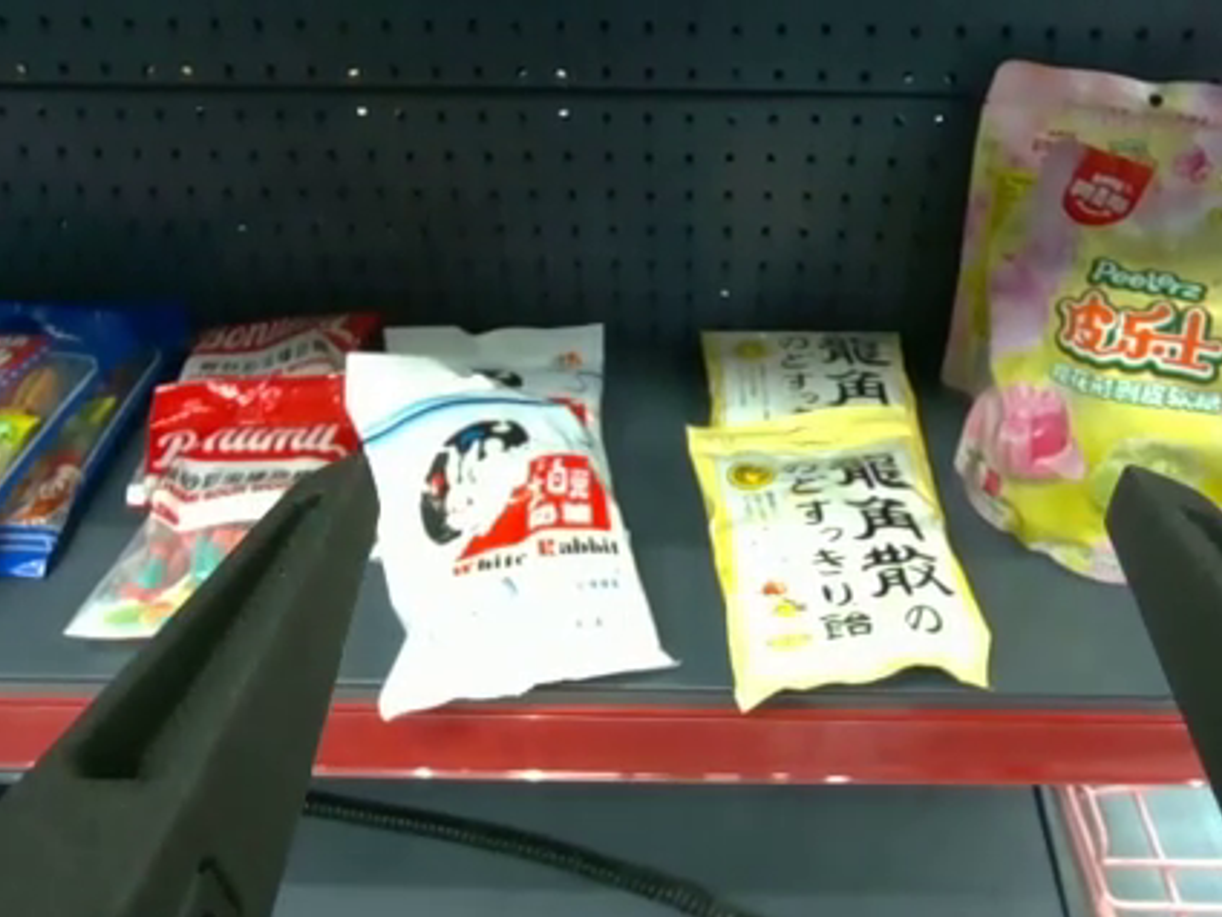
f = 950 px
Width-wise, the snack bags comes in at 5 in.
